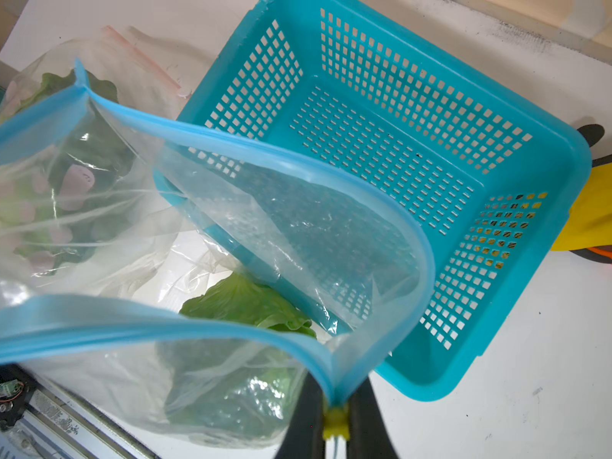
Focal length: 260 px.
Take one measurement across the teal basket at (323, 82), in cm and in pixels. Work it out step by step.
Real size ≈ 35.9 cm
Opposite edges: (202, 80), (526, 284)
Size in the image = √((526 - 202)² + (284 - 80)²) = 383 px
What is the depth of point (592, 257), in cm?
30.6
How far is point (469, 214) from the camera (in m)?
0.328
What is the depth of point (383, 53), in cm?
27.6
